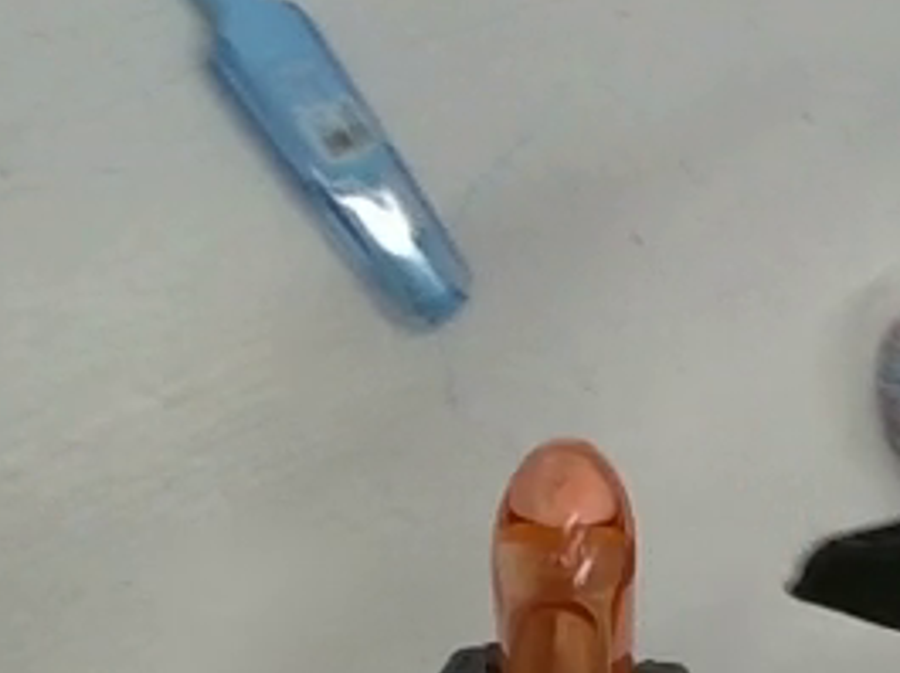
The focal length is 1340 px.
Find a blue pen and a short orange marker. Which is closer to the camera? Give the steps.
Blue pen: pixel (280, 66), depth ≈ 31.5 cm
Short orange marker: pixel (565, 535), depth ≈ 11.7 cm
Comparison: 11.7 < 31.5
Closer to the camera: short orange marker
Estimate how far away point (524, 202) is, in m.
0.360
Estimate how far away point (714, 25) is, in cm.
40.5
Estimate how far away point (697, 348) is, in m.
0.384
